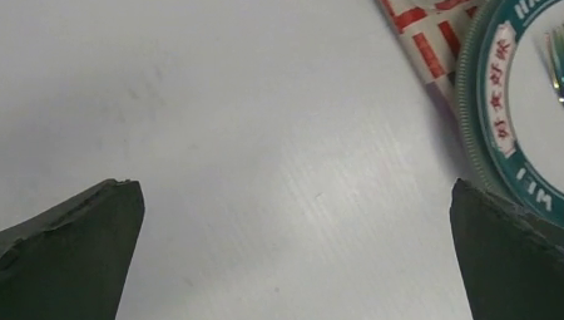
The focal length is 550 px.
Operator: Between point (495,128) and point (524,127), how far is it? (Unit: m)
Robot: 0.029
Operator: depth from camera for point (554,73)
(Unit: m)
Robot: 0.360
Operator: Distance from camera to point (524,127): does it exceed 0.1 m? (yes/no)
Robot: yes
Operator: How far from the camera would you say point (495,128) is? (Unit: m)
Robot: 0.342
Operator: What's the distance from my viewpoint to point (434,154)? (Unit: m)
Robot: 0.369
